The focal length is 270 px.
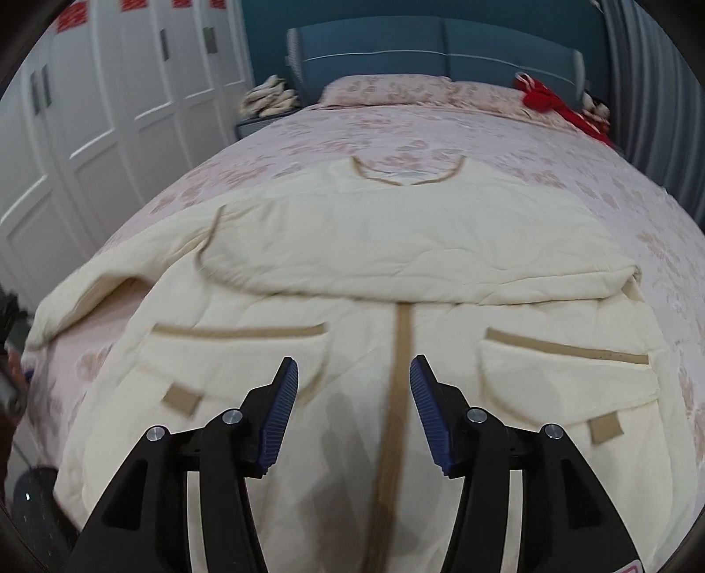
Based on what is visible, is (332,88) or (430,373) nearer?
(430,373)

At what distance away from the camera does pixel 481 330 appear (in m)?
0.169

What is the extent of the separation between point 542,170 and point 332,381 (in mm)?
588

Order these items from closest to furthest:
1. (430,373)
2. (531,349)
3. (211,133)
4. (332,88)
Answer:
(430,373), (531,349), (332,88), (211,133)

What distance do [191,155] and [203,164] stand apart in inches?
33.37

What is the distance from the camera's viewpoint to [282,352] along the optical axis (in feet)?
0.561

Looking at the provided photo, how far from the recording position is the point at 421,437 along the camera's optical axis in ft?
0.411

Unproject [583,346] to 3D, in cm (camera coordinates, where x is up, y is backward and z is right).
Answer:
(-3.5, -14.2, 16.3)

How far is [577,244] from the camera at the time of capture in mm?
210

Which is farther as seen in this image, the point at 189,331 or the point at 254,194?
the point at 254,194

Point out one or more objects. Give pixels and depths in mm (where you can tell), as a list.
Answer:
- cream quilted coat (361, 272): 225 mm
- pillow (384, 88): 1050 mm
- teal headboard (440, 61)

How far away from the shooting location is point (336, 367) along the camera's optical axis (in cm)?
16.3

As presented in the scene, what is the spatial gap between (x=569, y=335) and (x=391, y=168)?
398 mm

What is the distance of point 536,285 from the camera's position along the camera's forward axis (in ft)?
0.615

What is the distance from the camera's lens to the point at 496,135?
0.632m

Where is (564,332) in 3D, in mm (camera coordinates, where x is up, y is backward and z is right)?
(-25, -153, 151)

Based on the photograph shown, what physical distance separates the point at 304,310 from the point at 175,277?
0.489ft

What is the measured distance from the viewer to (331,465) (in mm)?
119
